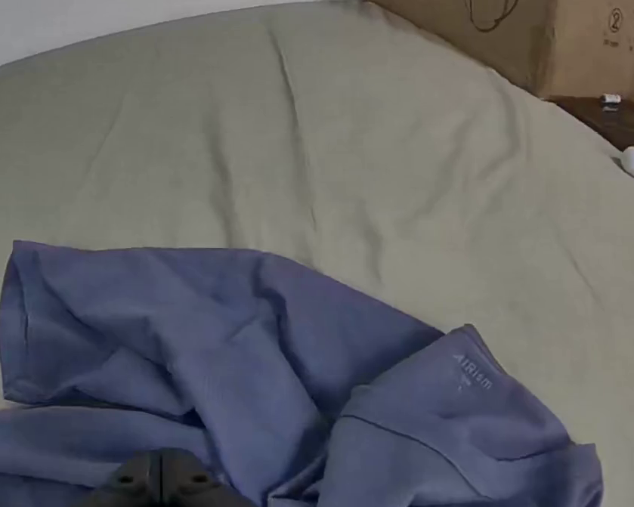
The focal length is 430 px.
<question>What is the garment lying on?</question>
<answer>It's lying on a bed-like surface covered with a plain fabric sheet.</answer>
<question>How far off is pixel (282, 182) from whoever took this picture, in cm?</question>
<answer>37.0</answer>
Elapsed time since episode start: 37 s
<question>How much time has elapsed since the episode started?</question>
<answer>37 s</answer>
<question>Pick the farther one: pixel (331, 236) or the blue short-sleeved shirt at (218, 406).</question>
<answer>pixel (331, 236)</answer>
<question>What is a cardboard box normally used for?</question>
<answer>It's used for packing, storing or shipping things.</answer>
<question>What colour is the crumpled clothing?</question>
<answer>It's a muted purplish blue.</answer>
